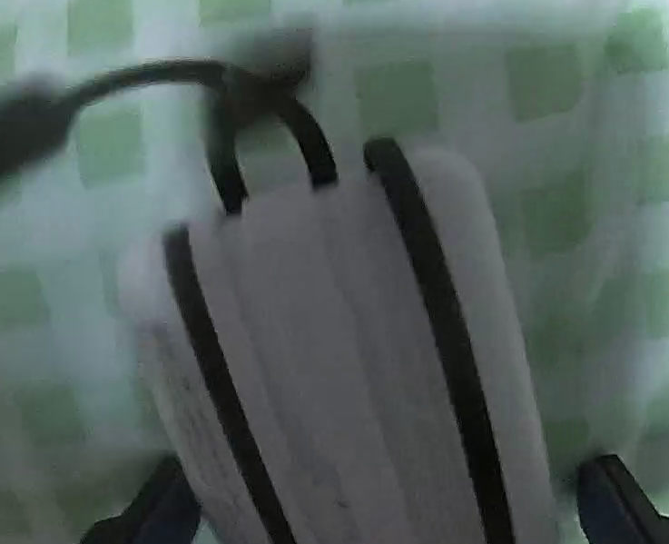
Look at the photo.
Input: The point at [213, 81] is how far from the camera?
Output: I'd say 0.099 m.
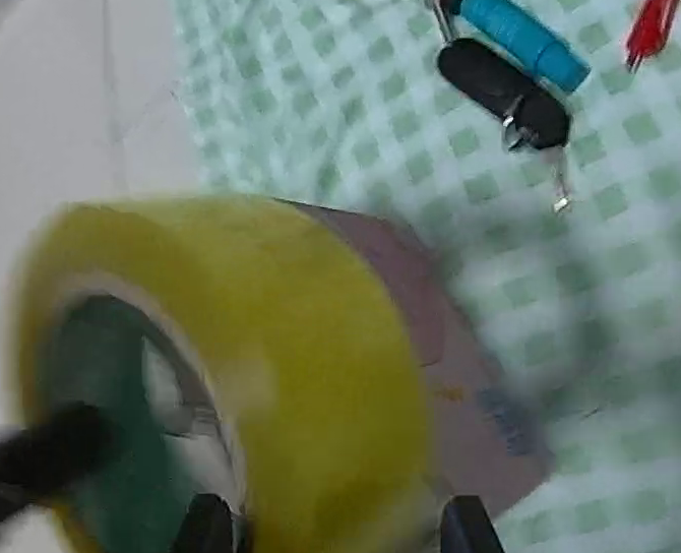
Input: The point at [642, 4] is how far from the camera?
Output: I'd say 0.255 m.
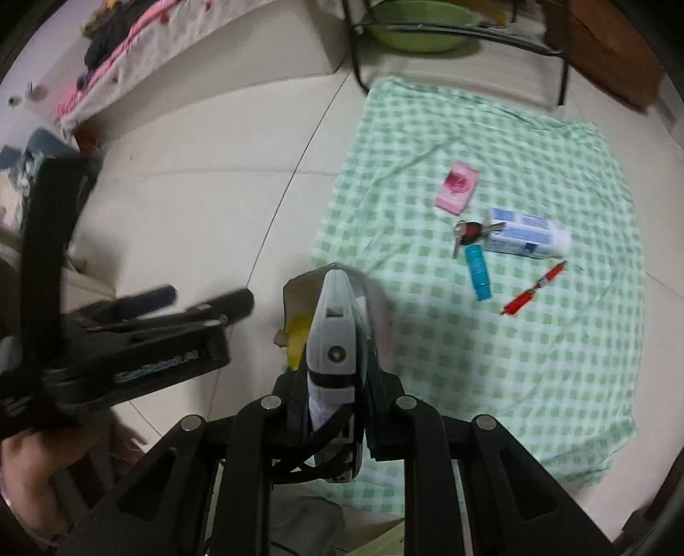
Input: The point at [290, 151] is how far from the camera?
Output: I'd say 0.454 m.
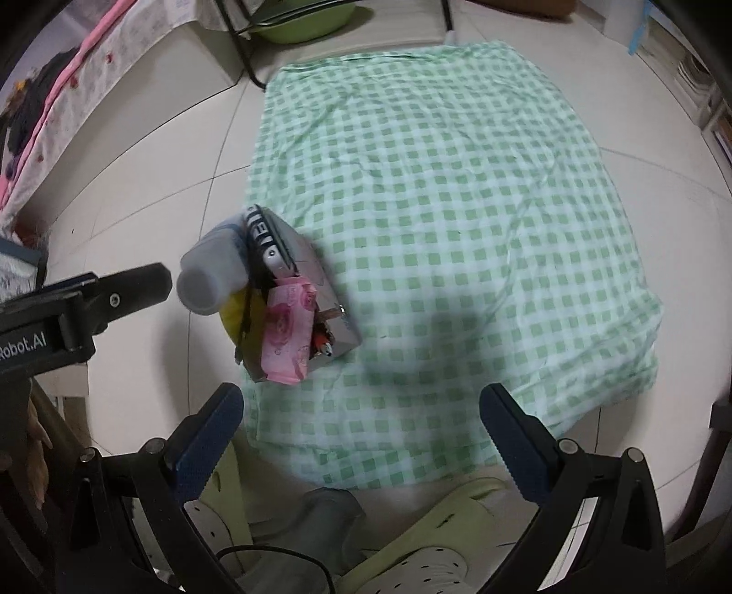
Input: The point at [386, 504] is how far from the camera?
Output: I'd say 0.279 m.
